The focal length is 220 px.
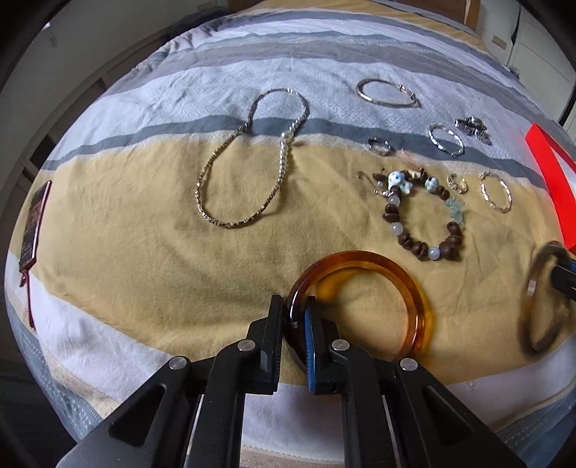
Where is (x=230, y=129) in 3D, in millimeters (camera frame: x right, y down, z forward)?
(-52, -97, 163)

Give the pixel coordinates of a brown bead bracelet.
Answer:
(421, 212)

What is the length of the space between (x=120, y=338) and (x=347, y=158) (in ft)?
0.634

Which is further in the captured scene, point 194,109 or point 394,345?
point 194,109

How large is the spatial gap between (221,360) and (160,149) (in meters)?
0.181

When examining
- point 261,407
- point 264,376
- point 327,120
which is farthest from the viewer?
point 327,120

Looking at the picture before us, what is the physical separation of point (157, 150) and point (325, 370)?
0.672 feet

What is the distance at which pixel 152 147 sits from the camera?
0.530ft

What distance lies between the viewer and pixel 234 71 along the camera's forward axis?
0.229m

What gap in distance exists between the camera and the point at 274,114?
0.172m

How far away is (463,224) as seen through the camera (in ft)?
0.380

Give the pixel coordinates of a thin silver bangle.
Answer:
[387,94]

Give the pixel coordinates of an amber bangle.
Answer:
(406,284)

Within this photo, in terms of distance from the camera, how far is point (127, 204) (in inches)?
5.43

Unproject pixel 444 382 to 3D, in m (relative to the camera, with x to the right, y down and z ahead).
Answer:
(0.086, 0.078, 0.085)

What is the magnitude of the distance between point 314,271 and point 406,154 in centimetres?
12.3

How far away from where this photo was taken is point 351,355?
69 mm

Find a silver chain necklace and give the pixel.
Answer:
[248, 162]

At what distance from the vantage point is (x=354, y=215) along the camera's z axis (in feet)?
0.415

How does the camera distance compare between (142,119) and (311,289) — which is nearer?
(311,289)

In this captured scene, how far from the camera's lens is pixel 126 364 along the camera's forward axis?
90 millimetres

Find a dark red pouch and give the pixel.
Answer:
(34, 223)
